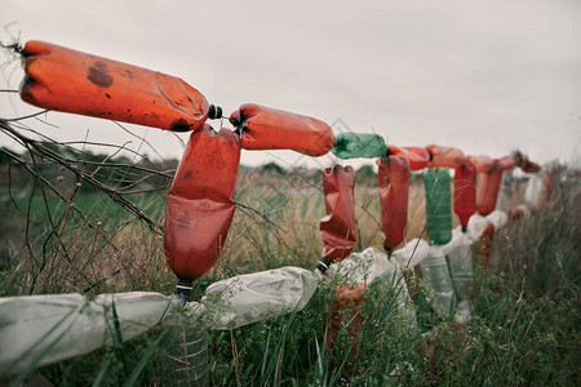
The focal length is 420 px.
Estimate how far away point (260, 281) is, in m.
0.932
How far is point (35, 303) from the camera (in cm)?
68.7
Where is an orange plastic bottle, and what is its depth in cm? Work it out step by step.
Location: (109, 89)
Edge pixels: (25, 69), (207, 112)
Size in the image = √((207 - 25)² + (112 - 69)²) = 187 px
Actual size ≈ 33.9 cm
Distance from the camera = focal length · actual size / size in the image = 420 · 33.9 / 187 = 76.1 cm
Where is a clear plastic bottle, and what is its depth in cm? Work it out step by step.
Location: (439, 281)
Edge pixels: (430, 245), (448, 316)
Size in the image = √((448 - 430)² + (316 - 245)²) = 73 px
Actual size ≈ 25.0 cm
Distance from the camera = focal length · actual size / size in the image = 420 · 25.0 / 73 = 143.8 cm
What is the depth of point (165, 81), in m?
0.836
